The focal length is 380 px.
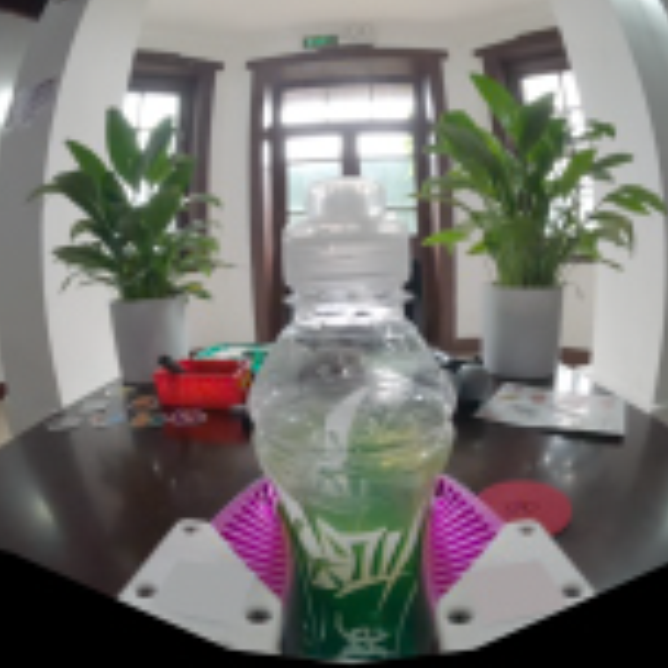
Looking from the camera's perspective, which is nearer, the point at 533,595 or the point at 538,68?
the point at 533,595

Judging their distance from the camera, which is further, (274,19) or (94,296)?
(274,19)

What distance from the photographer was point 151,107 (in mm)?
2772

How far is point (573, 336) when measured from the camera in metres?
2.902

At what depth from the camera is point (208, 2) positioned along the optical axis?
2.117 meters

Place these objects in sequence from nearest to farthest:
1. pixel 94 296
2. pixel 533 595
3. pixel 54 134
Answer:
pixel 533 595 → pixel 54 134 → pixel 94 296

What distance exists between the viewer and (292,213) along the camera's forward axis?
11.698ft

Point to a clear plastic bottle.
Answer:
[349, 441]

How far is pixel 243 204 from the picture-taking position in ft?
10.695

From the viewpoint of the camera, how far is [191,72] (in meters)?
2.721

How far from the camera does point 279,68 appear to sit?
2.916 m

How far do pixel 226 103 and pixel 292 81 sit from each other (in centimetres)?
71.0

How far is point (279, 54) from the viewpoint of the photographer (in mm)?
2880

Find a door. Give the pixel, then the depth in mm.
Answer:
(344,156), 3404 mm

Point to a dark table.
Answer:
(81,485)

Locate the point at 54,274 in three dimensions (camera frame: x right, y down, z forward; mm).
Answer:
(-976, -189, 1057)

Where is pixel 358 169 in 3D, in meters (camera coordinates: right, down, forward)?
(0.219, -1.573, 3.437)

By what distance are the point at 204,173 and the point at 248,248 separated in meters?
0.806

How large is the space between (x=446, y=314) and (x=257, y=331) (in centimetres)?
177.4

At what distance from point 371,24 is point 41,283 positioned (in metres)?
3.551
